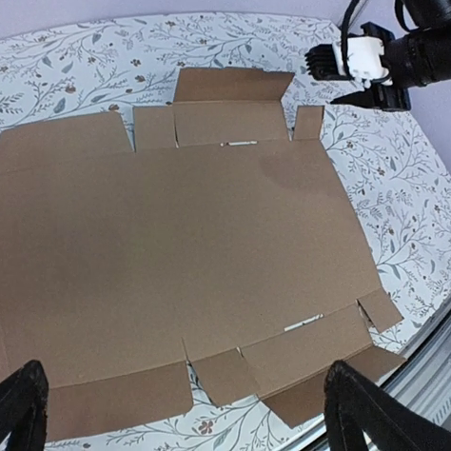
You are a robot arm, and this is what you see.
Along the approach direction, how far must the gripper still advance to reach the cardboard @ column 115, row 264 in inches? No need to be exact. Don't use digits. nine inches
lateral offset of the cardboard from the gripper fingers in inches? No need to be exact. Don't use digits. left three inches
